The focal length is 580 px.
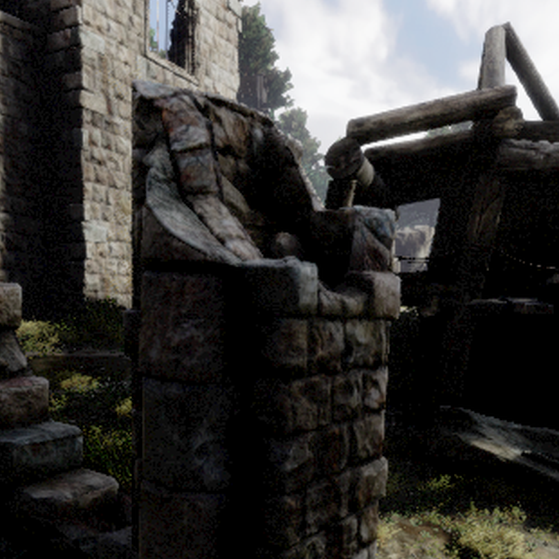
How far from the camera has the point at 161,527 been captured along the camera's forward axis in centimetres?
313

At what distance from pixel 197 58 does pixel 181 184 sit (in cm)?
1494

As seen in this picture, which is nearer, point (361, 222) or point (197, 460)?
point (197, 460)

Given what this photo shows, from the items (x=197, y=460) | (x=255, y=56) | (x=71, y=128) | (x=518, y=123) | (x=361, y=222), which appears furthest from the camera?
(x=255, y=56)

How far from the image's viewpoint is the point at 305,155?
56.6 meters

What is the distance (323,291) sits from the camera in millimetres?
3369

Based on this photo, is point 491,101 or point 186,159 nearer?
point 186,159

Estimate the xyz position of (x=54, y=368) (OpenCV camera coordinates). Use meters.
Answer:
(-4.06, 1.68, 10.43)

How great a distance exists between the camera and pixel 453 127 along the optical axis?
188ft

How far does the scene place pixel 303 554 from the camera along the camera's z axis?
3.22 m

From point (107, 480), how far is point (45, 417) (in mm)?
1110

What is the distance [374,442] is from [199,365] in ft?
5.09

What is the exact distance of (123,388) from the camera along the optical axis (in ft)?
31.1

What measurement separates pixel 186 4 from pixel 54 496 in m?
15.5

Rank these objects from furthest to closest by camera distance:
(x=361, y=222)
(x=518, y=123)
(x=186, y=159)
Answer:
1. (x=518, y=123)
2. (x=361, y=222)
3. (x=186, y=159)

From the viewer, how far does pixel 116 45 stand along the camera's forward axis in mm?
14929

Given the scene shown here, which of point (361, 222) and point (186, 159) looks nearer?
point (186, 159)

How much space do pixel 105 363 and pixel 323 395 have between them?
852 cm

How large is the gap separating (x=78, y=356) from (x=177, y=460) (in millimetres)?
8934

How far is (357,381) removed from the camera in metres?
3.74

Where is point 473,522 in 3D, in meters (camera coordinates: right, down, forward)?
(2.25, 2.82, 6.24)

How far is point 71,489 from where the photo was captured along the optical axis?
5015 millimetres

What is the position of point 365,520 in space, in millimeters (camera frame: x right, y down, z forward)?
(614, 1734, 3884)
